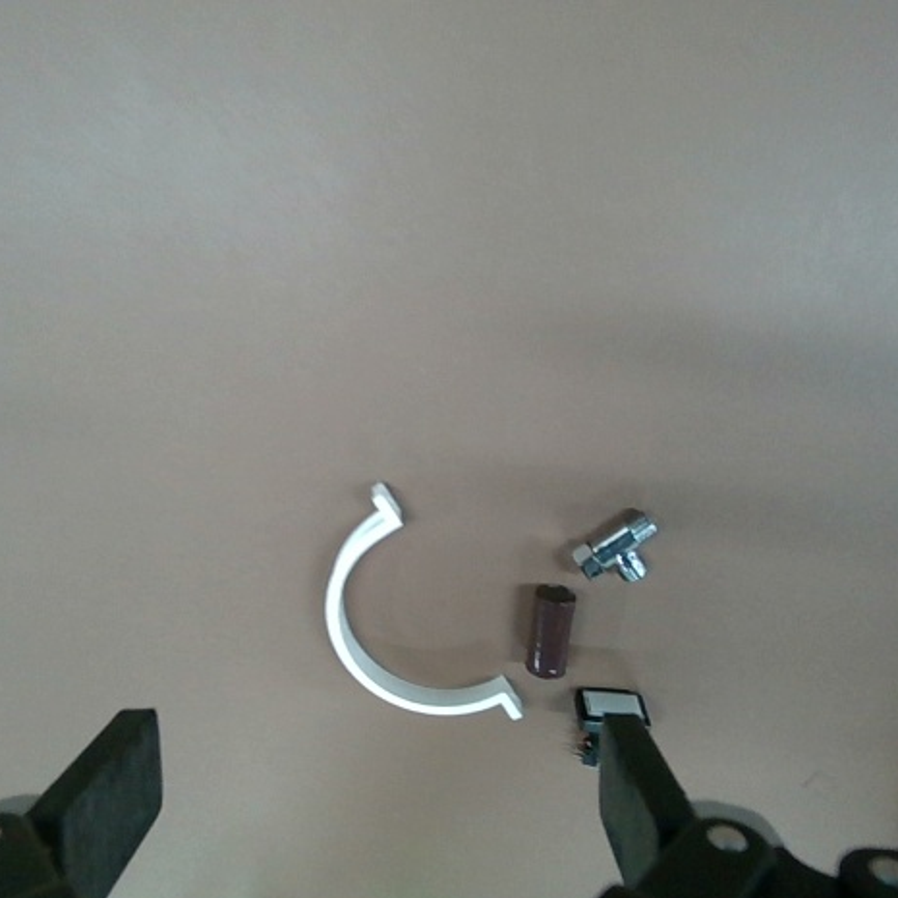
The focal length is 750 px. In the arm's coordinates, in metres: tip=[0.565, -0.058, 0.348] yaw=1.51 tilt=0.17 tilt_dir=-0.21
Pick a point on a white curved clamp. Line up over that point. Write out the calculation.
White curved clamp: pixel (495, 694)
Where the gripper would land: (423, 431)
Offset right in the picture ≈ 0.048 m
Offset up in the picture ≈ -0.192 m
Picture right, in the arm's axes = (cos(yaw), sin(yaw)) = (cos(1.51), sin(1.51)) = (0.061, 0.998)
Picture up, in the arm's axes = (-sin(yaw), cos(yaw)) = (-0.998, 0.061)
Move = offset right × picture right + offset up × picture up = 0.048 × (0.061, 0.998) + (-0.192) × (-0.998, 0.061) = (0.195, 0.036) m
New position = tip + move = (0.565, -0.058) + (0.195, 0.036) = (0.760, -0.022) m
Length of the move = √(0.195² + 0.036²) = 0.198 m
Already lined up (within 0.02 m)? 0.198 ≥ 0.02, so no
